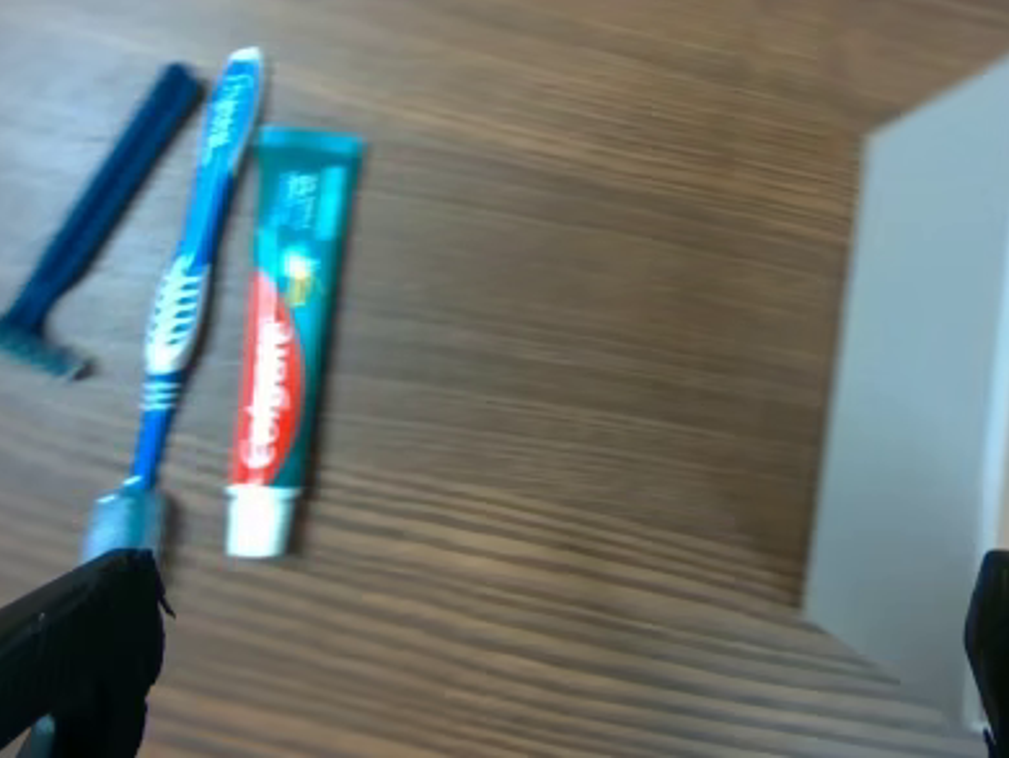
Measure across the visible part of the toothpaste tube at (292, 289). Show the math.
Actual size ≈ 14.2 cm
Opposite edges: (259, 555), (312, 132)
Size in the image = √((312 - 259)² + (555 - 132)²) = 426 px
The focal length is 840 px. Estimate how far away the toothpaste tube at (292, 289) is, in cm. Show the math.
Distance = focal length × actual size / size in the image = 840 × 14.2 / 426 = 28.0 cm
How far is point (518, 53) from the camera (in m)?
0.313
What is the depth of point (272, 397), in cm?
27.1
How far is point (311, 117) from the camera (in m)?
0.300
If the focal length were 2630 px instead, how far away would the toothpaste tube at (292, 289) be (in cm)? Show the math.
Distance = focal length × actual size / size in the image = 2630 × 14.2 / 426 = 87.7 cm
